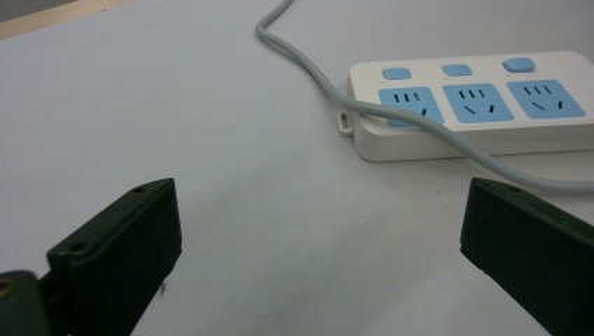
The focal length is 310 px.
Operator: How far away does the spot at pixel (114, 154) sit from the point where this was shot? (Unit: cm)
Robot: Its depth is about 21.5 cm.
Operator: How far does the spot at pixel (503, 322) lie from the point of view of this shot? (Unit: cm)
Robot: The camera is 14.3 cm from the spot at pixel (503, 322).
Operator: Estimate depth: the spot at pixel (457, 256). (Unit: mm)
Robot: Roughly 163 mm from the viewpoint.
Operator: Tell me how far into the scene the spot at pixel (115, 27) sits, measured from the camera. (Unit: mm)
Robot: Approximately 321 mm.
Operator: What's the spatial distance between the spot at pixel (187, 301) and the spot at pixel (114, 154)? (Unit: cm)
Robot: 12.3 cm or so.
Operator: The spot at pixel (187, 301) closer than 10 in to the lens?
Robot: Yes.
